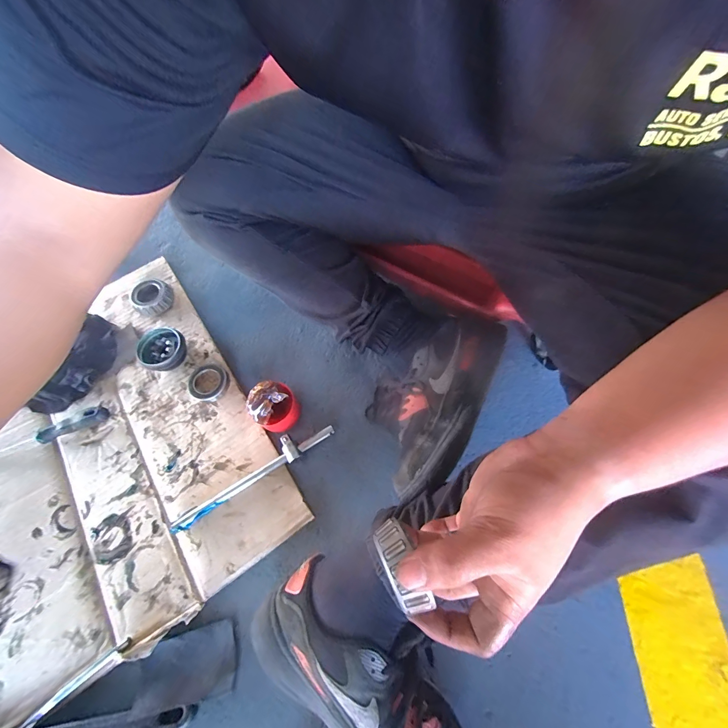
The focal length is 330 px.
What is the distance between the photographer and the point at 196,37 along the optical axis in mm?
163

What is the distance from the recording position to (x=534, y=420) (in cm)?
48.3

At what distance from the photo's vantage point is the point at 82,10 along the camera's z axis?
14.6cm

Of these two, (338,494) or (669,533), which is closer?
(669,533)

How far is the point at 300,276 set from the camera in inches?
17.45

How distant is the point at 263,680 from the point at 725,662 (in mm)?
513

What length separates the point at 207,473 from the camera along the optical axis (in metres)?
0.47

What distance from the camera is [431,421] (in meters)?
0.41

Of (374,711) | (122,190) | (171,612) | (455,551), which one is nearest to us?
(455,551)

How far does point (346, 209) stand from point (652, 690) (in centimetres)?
65.5

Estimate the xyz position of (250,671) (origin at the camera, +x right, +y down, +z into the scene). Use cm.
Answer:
(-12.9, 35.0, 37.7)

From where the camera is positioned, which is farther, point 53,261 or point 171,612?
point 171,612

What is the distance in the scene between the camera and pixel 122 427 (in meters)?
0.51

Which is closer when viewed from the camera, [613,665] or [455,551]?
[455,551]

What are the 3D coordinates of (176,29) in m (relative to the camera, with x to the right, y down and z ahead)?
(-0.090, -0.160, 0.158)

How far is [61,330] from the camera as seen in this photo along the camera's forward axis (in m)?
0.28

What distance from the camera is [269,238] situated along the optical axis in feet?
1.38

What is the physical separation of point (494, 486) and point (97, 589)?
52.5 cm

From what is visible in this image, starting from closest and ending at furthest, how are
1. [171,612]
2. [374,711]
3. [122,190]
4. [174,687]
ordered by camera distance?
[122,190] → [374,711] → [174,687] → [171,612]

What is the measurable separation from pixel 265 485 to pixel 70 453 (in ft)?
1.02

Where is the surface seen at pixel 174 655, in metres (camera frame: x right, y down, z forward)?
(-0.222, 0.341, 0.388)

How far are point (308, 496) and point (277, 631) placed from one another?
0.492ft

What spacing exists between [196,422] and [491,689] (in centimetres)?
50.1
